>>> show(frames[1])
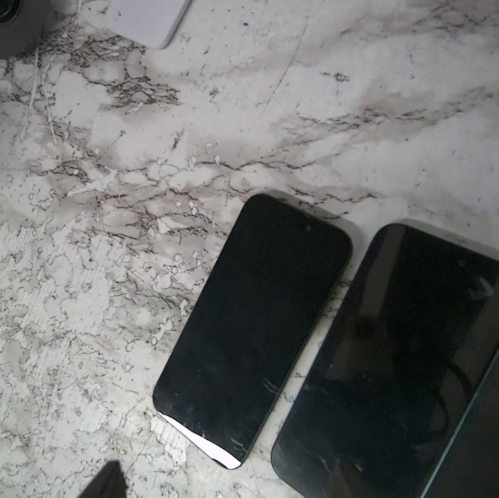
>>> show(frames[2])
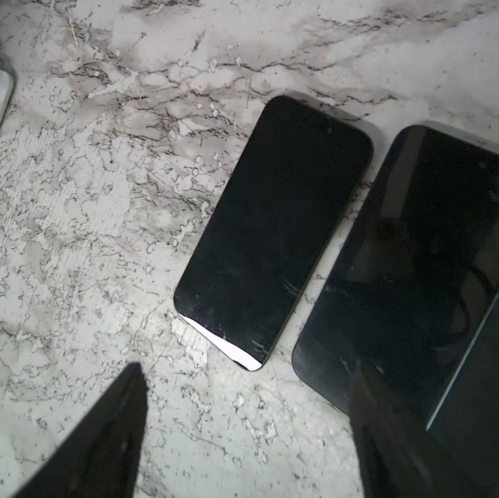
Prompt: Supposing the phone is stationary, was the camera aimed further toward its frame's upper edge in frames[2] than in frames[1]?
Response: No.

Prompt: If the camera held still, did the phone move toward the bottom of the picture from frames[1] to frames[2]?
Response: No.

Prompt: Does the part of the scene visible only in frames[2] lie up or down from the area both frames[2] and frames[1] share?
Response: Down.

